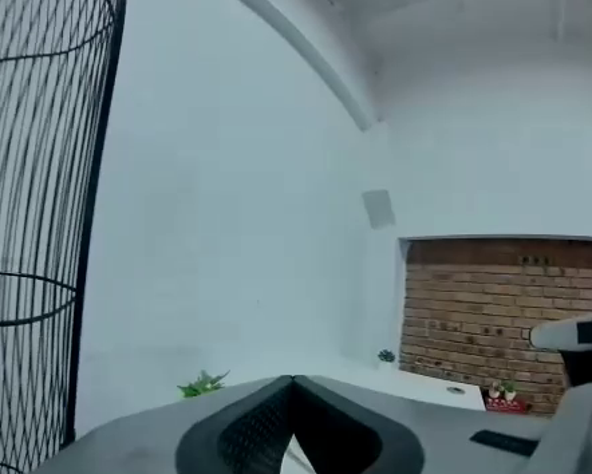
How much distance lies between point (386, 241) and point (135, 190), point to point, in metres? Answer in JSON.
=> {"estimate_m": 1.140}
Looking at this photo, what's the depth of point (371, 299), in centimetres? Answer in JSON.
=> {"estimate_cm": 105.8}
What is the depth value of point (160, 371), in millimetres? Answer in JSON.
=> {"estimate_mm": 281}
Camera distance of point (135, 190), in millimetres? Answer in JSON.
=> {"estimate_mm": 313}
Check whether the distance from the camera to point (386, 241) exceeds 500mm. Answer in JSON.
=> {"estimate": true}
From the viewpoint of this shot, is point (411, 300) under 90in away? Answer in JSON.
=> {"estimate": true}
